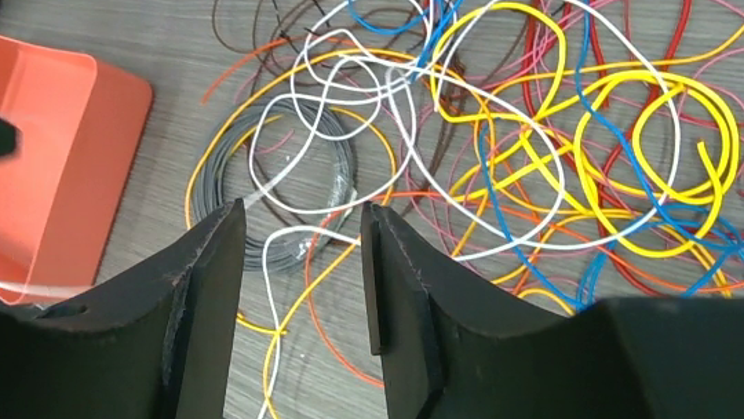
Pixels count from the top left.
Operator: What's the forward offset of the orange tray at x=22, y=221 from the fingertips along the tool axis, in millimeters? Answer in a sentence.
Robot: The along-axis distance from the fingertips to the orange tray at x=22, y=221 works out to 173 mm.
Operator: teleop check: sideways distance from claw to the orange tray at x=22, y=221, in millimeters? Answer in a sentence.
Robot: The left-right offset of the orange tray at x=22, y=221 with respect to the end effector is 252 mm to the left.
